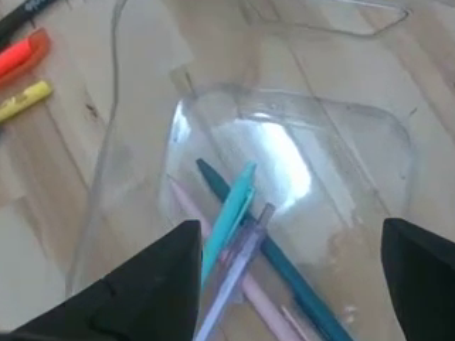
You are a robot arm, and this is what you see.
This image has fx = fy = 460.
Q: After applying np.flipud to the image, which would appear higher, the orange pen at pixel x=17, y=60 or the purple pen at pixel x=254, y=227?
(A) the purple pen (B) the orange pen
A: A
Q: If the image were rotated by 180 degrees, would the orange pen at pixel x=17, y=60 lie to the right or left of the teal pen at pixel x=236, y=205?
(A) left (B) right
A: B
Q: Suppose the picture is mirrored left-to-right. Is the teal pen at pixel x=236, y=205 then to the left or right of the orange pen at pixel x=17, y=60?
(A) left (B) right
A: A
